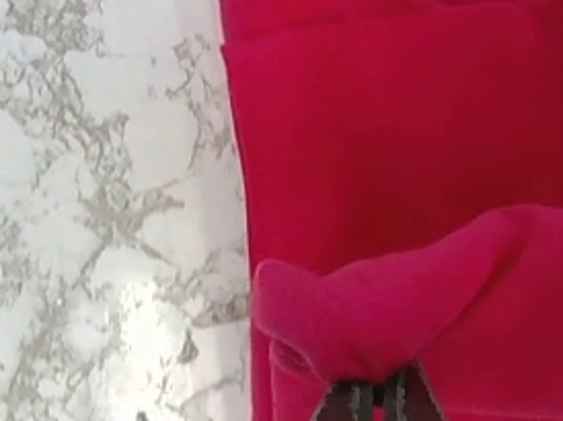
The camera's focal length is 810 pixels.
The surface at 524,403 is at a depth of 0.163m.
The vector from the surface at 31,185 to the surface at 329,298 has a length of 0.175m.
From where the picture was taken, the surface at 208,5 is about 0.286m away.
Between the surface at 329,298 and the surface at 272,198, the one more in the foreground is the surface at 329,298.
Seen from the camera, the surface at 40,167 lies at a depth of 0.289m.
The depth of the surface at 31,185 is 0.289m.
